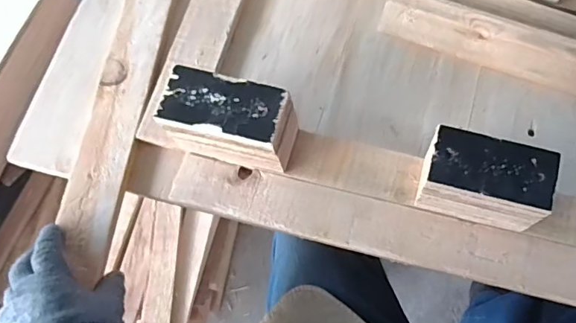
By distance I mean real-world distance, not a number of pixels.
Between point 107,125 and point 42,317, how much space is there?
21.4cm

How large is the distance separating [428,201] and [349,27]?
0.25 m

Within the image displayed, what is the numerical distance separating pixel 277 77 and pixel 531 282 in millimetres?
368

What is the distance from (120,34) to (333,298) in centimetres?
40.4

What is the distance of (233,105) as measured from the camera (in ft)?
1.52

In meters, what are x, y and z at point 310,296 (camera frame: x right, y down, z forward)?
(0.027, 0.158, 0.550)

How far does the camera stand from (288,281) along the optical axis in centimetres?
59.1

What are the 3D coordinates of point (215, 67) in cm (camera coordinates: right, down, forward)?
(-8.2, -11.1, 58.2)

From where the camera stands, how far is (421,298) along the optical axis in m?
1.03

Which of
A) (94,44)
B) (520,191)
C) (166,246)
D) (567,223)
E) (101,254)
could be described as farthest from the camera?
(166,246)

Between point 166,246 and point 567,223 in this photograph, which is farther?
point 166,246

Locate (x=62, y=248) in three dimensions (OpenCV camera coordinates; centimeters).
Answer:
(-22.2, 8.8, 51.2)

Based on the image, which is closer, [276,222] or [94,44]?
[276,222]

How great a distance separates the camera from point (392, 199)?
504mm

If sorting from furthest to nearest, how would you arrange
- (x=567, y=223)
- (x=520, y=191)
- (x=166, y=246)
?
(x=166, y=246), (x=567, y=223), (x=520, y=191)

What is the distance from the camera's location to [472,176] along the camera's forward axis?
410mm

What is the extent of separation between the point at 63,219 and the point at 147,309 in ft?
1.51

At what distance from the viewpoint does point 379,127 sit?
1.790 feet

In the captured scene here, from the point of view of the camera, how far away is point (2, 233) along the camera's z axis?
1.16m

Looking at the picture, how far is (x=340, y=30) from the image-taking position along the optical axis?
0.59 m

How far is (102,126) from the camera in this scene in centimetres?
56.9

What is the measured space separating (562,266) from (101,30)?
60.1 centimetres

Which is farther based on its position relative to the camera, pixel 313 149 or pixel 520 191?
pixel 313 149
